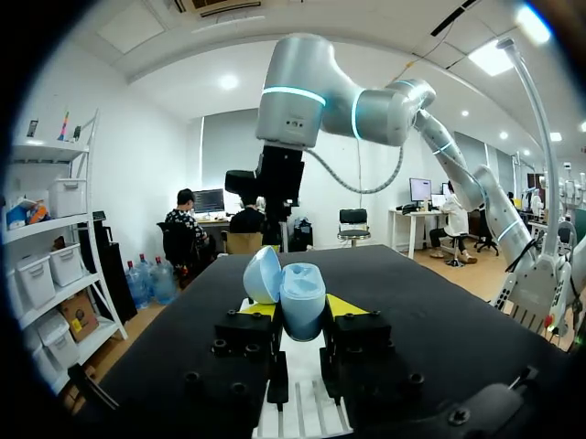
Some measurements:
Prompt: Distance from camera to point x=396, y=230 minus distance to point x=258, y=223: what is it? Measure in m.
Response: 0.99 m

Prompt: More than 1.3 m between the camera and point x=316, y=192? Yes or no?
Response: Yes

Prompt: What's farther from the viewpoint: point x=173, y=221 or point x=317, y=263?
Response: Point x=173, y=221

